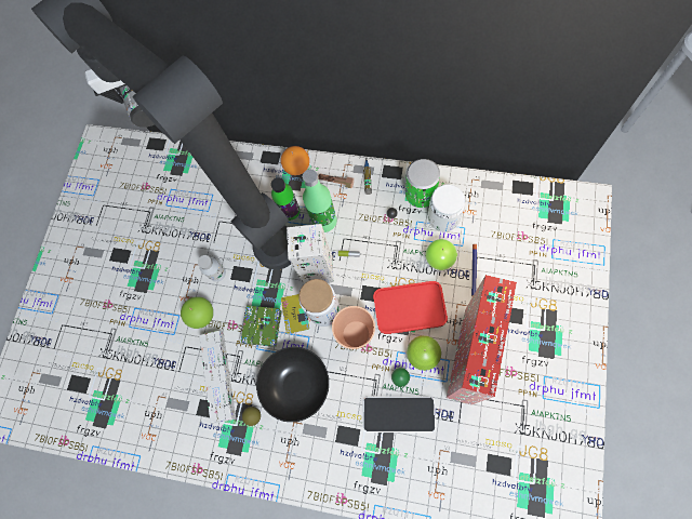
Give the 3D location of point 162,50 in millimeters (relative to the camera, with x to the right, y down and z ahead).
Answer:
(-458, -523, 1307)

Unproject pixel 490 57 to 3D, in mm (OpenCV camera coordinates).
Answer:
(311, -434, 1129)

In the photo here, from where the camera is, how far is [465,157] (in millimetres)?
1537

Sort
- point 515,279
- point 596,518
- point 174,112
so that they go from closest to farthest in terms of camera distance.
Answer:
point 174,112, point 596,518, point 515,279

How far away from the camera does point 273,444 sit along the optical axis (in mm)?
1102

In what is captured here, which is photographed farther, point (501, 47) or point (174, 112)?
point (501, 47)

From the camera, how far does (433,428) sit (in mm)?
1077

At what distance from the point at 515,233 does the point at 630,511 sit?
989 millimetres

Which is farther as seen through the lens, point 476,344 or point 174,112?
point 476,344

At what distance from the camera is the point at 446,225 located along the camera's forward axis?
1.17m

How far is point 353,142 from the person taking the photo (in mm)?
1568

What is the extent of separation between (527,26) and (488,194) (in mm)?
368

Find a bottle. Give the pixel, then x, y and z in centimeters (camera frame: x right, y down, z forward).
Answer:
(211, 268), at (-29.9, 2.1, 116.1)

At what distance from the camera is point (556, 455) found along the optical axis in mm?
1049

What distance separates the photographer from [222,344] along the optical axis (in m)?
1.15

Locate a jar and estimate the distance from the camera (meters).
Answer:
(446, 208), 1.122 meters

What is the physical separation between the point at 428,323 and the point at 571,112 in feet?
2.03

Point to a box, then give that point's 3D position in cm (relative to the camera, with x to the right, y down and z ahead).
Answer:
(217,377), at (-27.4, 25.4, 111.9)

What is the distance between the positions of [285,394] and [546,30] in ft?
2.99

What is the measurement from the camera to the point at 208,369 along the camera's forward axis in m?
1.13
